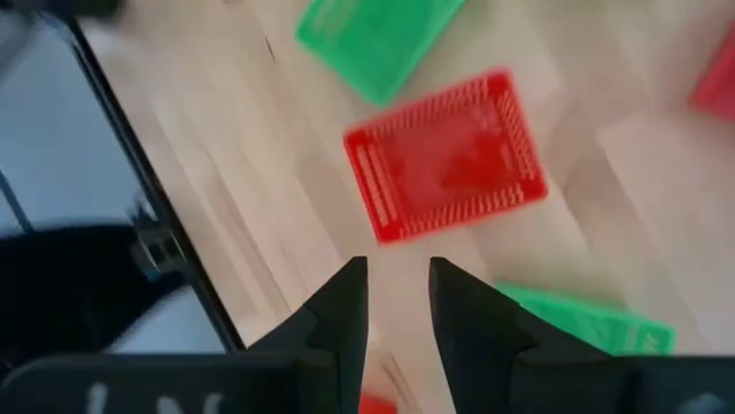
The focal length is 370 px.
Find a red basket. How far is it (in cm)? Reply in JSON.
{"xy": [442, 155], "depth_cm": 36.3}
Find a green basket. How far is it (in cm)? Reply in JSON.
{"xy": [371, 36], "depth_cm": 36.9}
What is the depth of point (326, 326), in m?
0.063
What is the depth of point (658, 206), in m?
0.313
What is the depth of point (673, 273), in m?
0.317
